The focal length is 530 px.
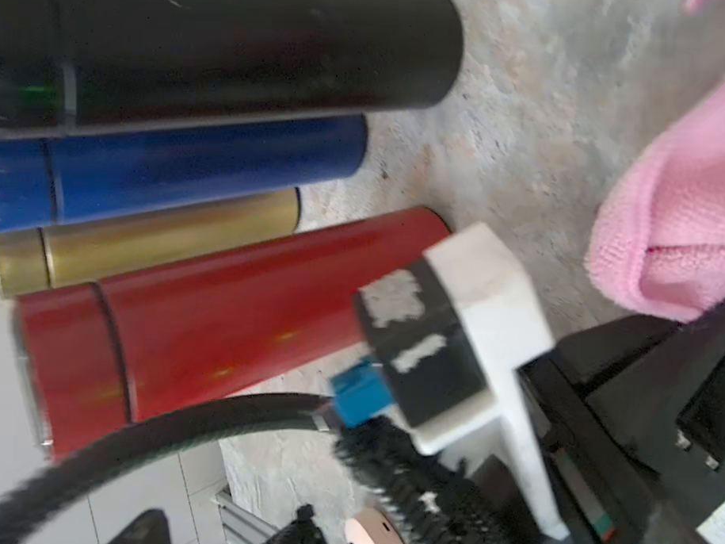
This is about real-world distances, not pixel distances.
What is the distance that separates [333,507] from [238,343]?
0.360m

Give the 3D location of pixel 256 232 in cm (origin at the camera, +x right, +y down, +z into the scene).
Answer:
(-9.1, -3.3, 47.1)

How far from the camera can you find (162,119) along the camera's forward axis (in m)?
0.226

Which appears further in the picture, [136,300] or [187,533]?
[187,533]

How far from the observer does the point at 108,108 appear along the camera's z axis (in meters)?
0.207

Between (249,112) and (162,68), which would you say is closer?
(162,68)

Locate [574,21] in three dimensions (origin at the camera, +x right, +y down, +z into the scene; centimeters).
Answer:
(9.7, -10.7, 23.0)

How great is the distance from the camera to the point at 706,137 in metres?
0.167

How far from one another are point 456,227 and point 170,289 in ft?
0.549

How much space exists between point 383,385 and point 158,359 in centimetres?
12.1

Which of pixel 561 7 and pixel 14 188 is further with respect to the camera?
pixel 14 188

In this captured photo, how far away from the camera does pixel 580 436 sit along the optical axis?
167 millimetres

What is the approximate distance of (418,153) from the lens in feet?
1.103

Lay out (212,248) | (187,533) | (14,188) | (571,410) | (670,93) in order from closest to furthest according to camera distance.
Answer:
(571,410)
(670,93)
(14,188)
(212,248)
(187,533)

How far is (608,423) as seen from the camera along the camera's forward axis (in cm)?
16.6

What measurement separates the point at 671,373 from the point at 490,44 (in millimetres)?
183

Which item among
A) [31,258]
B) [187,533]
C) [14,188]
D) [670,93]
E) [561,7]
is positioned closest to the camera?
[670,93]

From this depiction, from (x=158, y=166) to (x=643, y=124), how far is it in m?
0.249

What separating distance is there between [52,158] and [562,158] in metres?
0.250

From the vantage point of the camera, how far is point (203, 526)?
2.902 feet

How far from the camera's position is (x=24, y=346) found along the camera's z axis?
0.701 feet

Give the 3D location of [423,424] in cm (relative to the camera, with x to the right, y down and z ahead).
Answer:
(1.7, 3.8, 14.8)

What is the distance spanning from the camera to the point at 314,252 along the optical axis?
28.5cm
